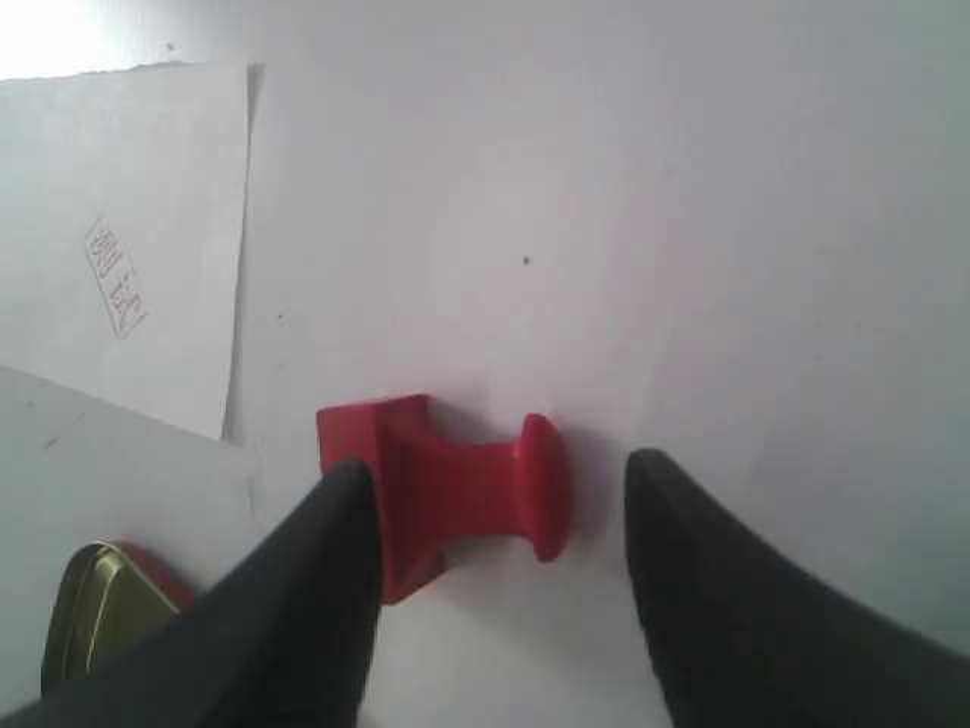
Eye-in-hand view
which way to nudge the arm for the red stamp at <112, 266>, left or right left
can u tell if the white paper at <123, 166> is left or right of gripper left
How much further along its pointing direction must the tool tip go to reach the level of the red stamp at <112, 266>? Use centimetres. 13.1 centimetres
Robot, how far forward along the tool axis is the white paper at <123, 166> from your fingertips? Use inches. 5.5 inches
